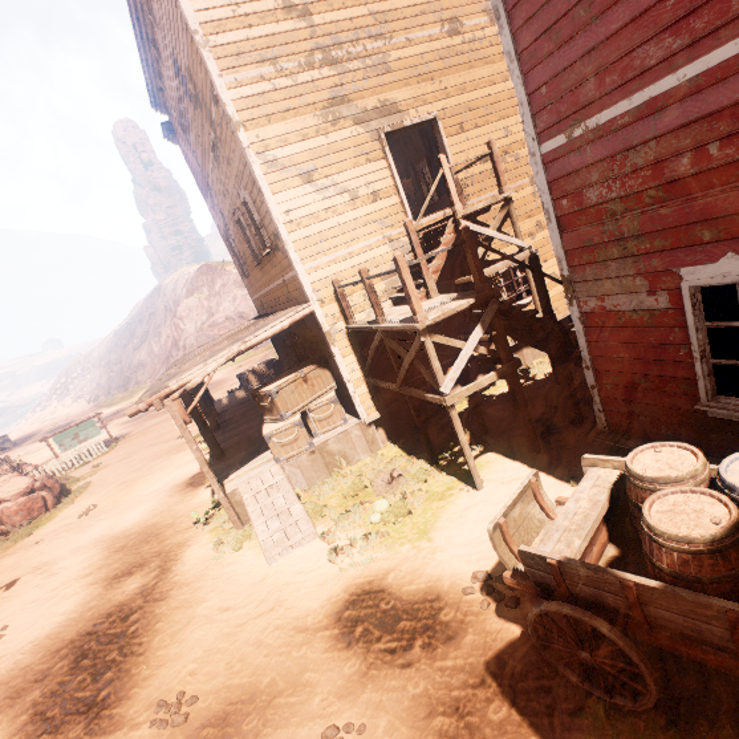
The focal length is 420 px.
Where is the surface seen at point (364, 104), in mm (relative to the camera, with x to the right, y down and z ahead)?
(-105, -6206, 10334)

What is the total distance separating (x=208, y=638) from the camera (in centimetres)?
691

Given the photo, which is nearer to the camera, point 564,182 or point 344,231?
point 564,182

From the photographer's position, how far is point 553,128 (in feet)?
16.4

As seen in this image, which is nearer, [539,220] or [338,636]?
[338,636]

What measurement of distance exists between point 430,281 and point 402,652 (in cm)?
678

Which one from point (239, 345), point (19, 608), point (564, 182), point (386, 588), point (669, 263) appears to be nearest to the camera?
point (669, 263)

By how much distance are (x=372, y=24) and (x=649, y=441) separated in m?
10.7

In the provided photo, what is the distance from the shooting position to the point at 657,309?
15.6 ft

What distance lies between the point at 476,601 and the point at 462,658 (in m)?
0.83

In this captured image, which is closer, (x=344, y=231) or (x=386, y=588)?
(x=386, y=588)

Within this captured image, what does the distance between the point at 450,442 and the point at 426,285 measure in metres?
3.65

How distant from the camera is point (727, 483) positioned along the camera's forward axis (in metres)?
3.20

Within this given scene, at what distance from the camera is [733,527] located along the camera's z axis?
283 cm

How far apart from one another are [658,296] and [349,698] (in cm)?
590

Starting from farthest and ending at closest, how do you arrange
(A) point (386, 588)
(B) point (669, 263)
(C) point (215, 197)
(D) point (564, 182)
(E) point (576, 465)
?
(C) point (215, 197) → (E) point (576, 465) → (A) point (386, 588) → (D) point (564, 182) → (B) point (669, 263)

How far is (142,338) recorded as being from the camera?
223 ft

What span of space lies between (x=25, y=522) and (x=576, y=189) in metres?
21.8

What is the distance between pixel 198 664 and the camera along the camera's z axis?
21.1ft

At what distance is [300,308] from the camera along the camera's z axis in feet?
33.5

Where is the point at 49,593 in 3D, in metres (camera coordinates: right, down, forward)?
(-8.16, 5.75, 10.87)

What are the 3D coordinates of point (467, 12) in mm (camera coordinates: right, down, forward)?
(2489, -8939, 11081)

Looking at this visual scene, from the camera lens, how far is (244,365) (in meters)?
41.7
